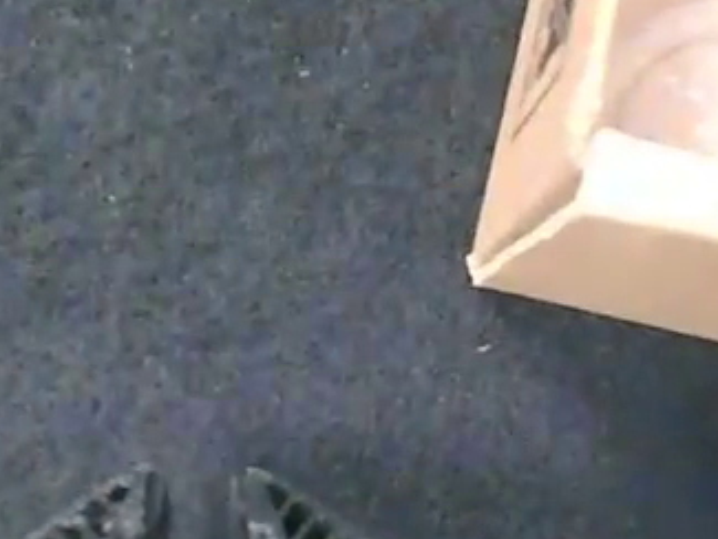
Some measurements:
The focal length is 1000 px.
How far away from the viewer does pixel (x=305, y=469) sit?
About 0.134 metres.
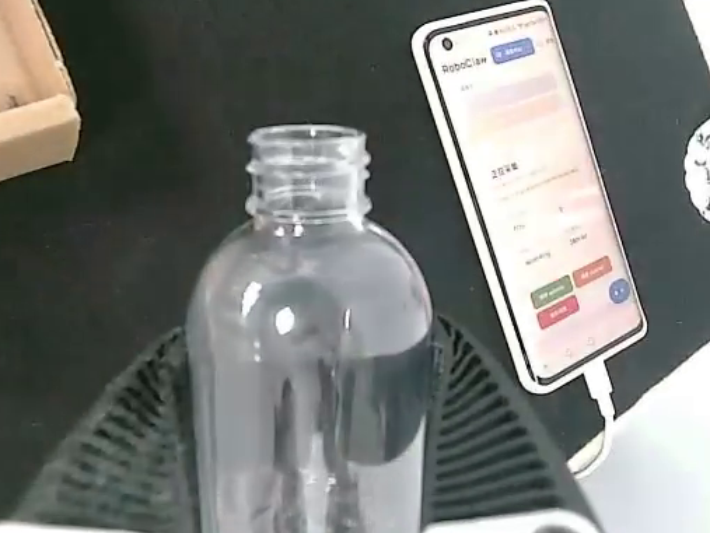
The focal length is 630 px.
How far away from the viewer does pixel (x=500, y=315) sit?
About 0.269 metres.
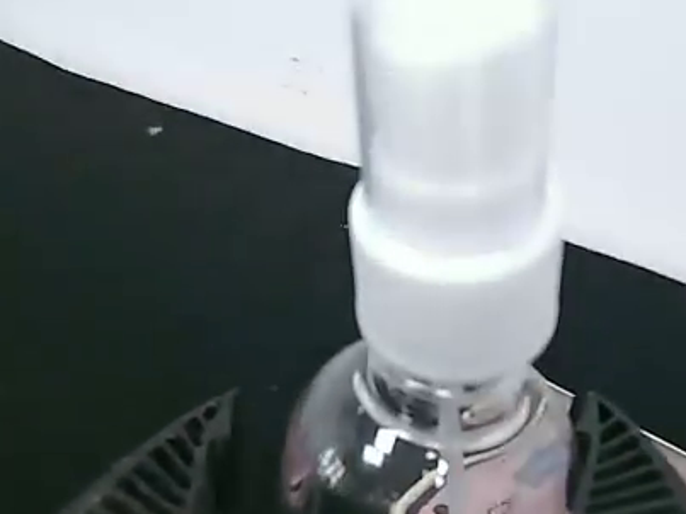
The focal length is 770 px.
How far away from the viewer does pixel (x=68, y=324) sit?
About 0.253 metres.
